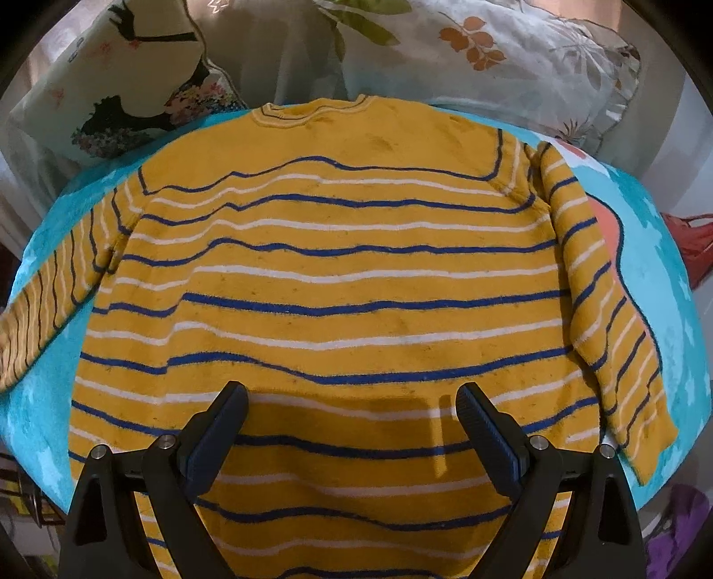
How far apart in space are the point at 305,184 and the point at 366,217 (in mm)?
51

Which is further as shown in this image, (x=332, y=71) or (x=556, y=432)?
(x=332, y=71)

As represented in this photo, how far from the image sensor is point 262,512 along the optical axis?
9.6 cm

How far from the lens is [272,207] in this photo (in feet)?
0.569

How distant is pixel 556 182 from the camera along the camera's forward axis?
16.9 centimetres

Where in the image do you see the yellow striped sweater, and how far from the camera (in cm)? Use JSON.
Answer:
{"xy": [330, 276], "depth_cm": 16.2}

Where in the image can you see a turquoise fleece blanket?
(660,276)

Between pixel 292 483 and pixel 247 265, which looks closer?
pixel 292 483

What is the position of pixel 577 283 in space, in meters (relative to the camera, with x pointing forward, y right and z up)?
(0.139, 0.152, 0.015)

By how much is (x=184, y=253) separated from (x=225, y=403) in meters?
0.134

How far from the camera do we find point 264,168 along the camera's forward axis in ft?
0.654

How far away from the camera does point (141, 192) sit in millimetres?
203

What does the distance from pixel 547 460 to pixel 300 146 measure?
0.837 feet

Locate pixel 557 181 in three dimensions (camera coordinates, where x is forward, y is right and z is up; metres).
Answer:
(0.169, 0.177, 0.108)

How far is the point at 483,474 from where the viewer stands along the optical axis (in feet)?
0.349

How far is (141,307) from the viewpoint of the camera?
149 millimetres

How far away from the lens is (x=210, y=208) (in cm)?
18.8

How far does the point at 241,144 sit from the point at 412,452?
29.5 centimetres

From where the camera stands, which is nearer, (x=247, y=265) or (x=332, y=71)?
(x=247, y=265)
